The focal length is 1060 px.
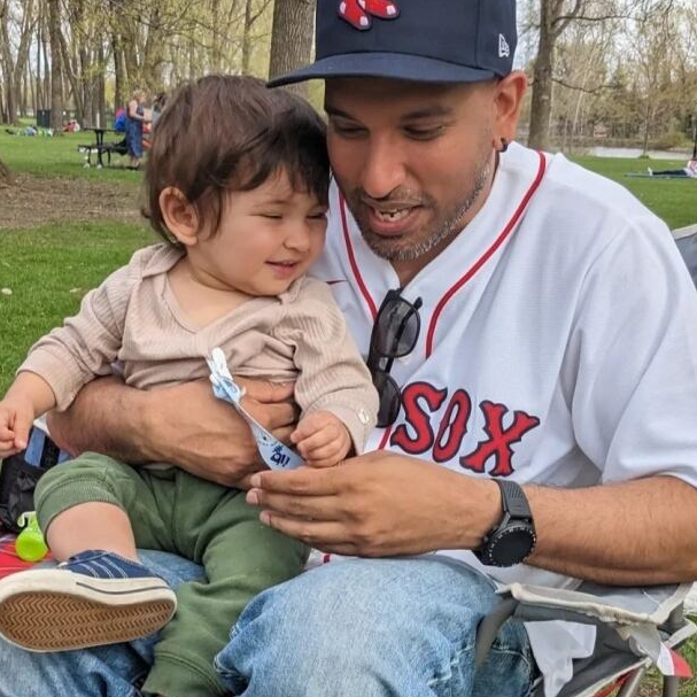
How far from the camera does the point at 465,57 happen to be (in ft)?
6.24

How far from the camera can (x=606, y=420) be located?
179 cm

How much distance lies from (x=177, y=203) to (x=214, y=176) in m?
0.12

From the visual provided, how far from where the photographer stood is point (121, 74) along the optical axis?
99.3 ft

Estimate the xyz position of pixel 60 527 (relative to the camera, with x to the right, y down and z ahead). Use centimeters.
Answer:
(-51, 32, 186)

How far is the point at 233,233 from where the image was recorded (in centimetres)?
206

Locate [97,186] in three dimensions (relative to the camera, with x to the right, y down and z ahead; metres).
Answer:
(-3.99, -2.57, 16.74)

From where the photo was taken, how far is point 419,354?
1979mm

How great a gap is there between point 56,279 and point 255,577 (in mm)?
6837

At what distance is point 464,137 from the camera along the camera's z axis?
196 centimetres

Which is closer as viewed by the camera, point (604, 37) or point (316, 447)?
point (316, 447)

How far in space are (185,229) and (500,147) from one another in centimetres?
64

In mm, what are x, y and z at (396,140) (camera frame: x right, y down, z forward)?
(88, -381, 1950)

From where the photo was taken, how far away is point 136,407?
2047 mm

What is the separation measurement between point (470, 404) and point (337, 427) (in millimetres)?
248

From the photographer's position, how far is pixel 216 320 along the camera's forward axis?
2075 millimetres

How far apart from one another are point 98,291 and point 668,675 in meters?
1.34

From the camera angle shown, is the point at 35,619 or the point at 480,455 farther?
the point at 480,455

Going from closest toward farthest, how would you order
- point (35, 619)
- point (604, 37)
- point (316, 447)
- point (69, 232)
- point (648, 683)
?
point (35, 619)
point (316, 447)
point (648, 683)
point (69, 232)
point (604, 37)

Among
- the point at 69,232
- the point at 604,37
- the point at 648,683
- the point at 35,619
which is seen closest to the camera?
the point at 35,619

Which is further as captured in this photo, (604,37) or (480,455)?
(604,37)

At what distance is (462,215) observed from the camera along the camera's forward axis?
78.6 inches

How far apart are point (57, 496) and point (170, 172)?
673 millimetres
